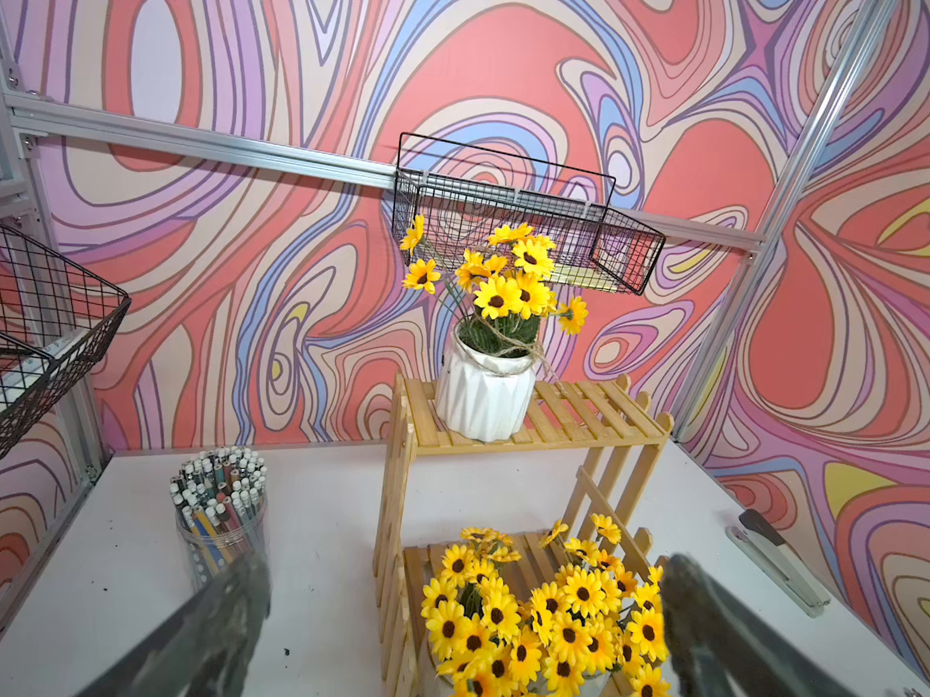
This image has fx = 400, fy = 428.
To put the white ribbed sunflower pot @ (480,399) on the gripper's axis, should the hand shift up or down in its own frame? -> Move the gripper down.
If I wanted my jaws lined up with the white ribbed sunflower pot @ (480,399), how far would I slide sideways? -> About 2.1 cm right.
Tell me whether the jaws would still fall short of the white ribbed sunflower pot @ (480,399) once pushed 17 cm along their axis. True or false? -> True
